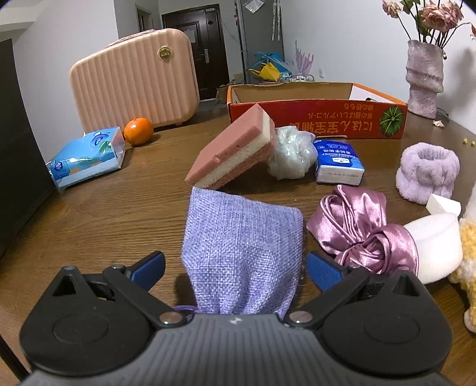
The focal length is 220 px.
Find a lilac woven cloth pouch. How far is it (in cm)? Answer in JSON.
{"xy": [242, 249], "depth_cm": 12.4}
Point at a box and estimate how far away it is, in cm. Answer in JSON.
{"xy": [351, 110], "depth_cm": 30.3}
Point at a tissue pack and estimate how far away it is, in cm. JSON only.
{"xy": [95, 154], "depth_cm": 30.8}
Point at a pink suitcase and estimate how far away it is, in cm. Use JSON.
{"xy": [144, 75], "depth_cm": 40.1}
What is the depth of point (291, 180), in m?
0.254
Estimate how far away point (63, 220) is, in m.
0.245
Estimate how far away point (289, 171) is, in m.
0.240
